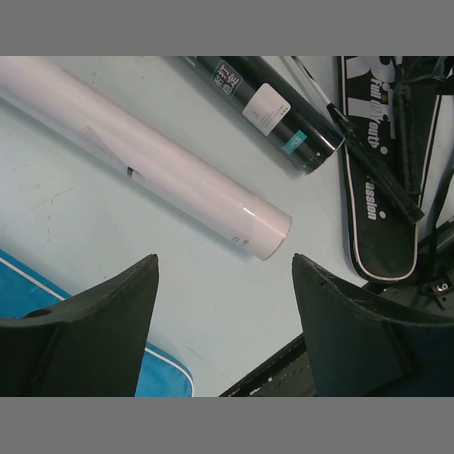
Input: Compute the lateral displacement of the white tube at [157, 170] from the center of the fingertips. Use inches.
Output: Left 3.0 inches.
